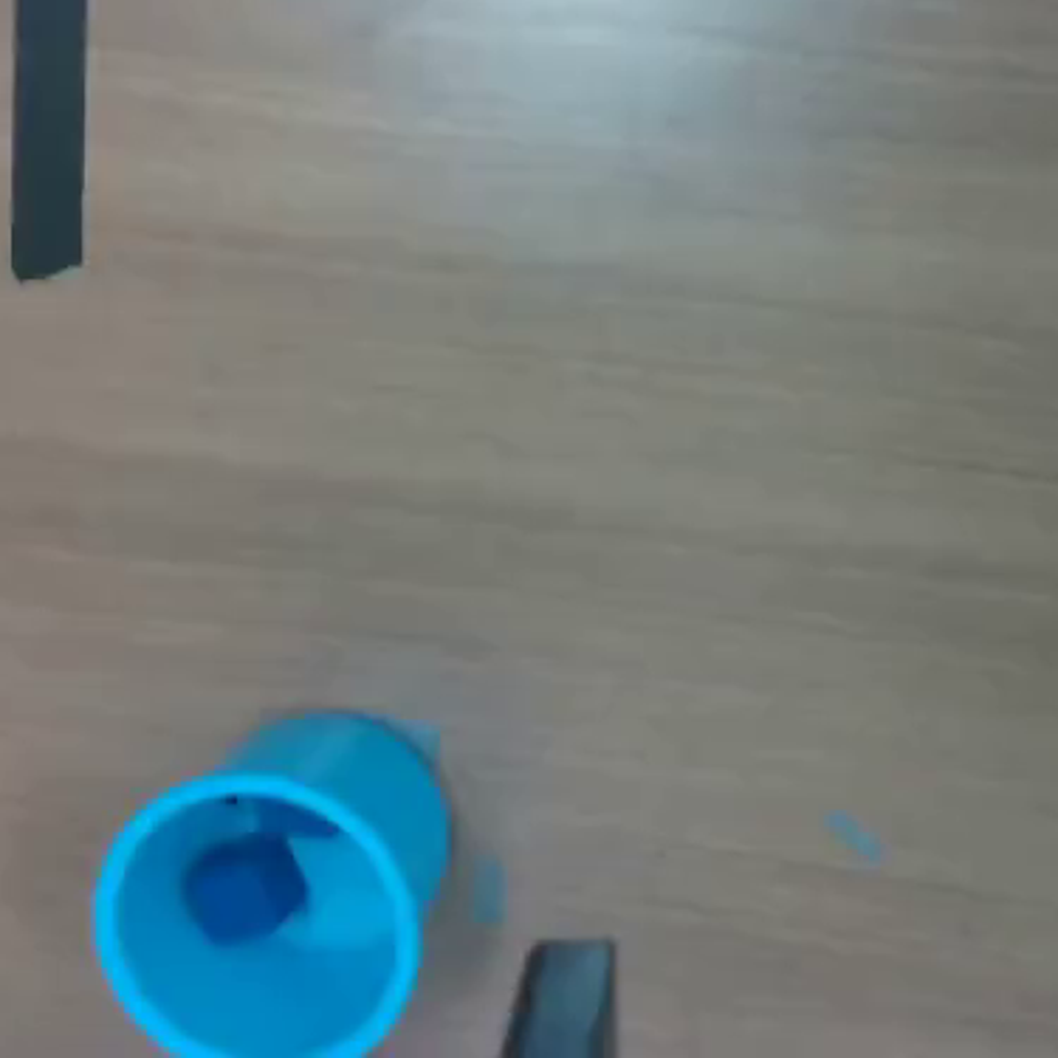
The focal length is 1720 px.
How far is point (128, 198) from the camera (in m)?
0.555
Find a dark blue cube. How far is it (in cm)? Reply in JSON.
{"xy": [244, 892], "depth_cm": 56.3}
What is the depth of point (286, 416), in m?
0.566
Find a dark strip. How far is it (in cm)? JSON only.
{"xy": [49, 21], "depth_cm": 54.6}
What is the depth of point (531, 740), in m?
0.582
